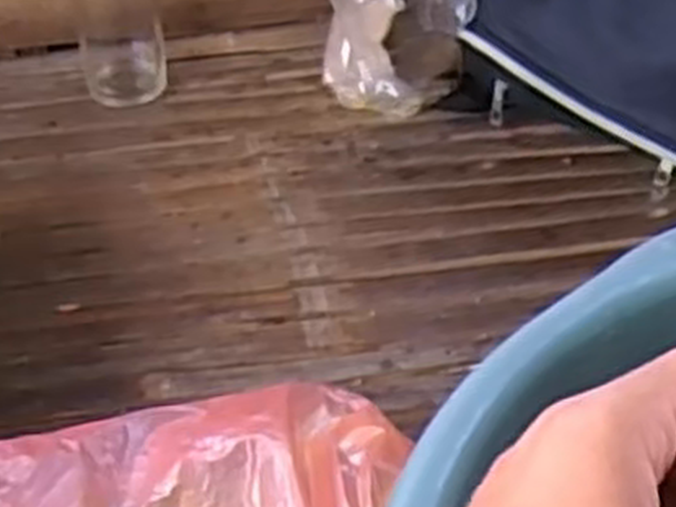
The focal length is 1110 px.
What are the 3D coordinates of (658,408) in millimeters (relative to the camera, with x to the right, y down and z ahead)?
(72, 35, 248)

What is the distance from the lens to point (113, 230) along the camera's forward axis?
668 millimetres

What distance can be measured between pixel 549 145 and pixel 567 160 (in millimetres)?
20

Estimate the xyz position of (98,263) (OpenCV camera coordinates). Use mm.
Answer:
(-141, 6, 644)

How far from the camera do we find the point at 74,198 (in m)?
0.700

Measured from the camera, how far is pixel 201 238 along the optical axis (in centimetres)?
66.0

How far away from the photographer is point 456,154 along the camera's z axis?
0.747 metres

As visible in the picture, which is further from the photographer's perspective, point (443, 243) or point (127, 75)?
point (127, 75)

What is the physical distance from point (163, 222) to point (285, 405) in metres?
0.321

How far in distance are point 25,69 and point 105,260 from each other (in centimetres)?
24.7

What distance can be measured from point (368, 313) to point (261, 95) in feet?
0.831

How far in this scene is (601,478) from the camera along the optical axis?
22.6cm

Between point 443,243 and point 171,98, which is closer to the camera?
point 443,243

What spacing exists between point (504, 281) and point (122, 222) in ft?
0.761

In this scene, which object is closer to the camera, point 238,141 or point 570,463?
point 570,463

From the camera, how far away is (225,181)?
70.8 cm

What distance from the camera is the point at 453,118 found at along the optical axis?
2.551 feet

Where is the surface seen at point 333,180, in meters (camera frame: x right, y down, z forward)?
(-0.003, -0.047, 0.718)

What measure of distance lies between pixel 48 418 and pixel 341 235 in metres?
0.216

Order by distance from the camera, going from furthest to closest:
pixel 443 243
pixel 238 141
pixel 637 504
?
pixel 238 141, pixel 443 243, pixel 637 504

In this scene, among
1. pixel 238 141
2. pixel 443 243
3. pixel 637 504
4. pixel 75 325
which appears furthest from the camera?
pixel 238 141

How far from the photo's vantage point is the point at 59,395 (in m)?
0.553

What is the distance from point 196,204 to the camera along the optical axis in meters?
0.687
